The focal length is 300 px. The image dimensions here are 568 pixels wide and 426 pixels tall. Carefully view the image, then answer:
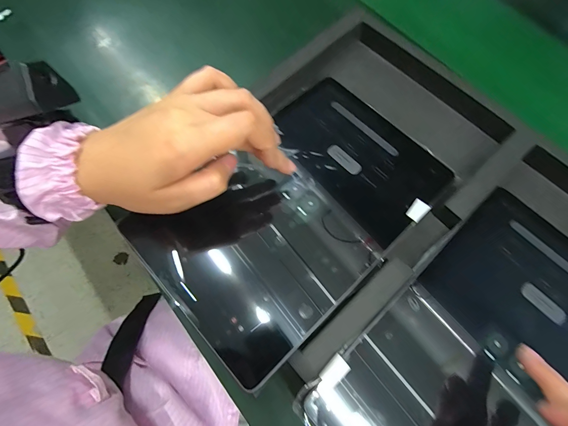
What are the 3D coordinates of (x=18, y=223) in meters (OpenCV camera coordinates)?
(-0.181, 0.007, 0.202)

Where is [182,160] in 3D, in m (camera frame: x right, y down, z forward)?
(-0.060, -0.031, 0.173)

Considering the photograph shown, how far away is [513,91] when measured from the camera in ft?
2.620

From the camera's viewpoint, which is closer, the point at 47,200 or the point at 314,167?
the point at 47,200

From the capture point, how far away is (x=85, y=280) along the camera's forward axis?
1.004 metres

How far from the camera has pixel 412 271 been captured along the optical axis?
23.7cm

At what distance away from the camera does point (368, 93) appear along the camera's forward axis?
1.071 ft

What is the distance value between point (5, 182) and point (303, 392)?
240mm

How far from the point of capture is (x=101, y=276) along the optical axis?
101.2 centimetres

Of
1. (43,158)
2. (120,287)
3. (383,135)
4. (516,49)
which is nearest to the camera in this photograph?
(43,158)

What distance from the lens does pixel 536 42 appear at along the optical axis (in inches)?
28.41

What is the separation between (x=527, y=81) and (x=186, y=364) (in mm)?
1006

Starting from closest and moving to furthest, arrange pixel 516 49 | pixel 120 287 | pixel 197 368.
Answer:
pixel 197 368, pixel 516 49, pixel 120 287

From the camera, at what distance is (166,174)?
0.178m

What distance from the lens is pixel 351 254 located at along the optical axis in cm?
24.0

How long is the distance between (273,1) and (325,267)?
0.587 m

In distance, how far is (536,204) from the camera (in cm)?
26.4

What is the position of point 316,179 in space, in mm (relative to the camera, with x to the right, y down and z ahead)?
(29, -30, 267)

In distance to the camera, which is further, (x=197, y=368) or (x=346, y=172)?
(x=197, y=368)

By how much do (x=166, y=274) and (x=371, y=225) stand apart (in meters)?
0.170

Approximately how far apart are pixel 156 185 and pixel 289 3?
58.6 cm

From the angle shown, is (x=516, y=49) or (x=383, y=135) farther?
(x=516, y=49)

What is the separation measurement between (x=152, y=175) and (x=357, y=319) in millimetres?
175
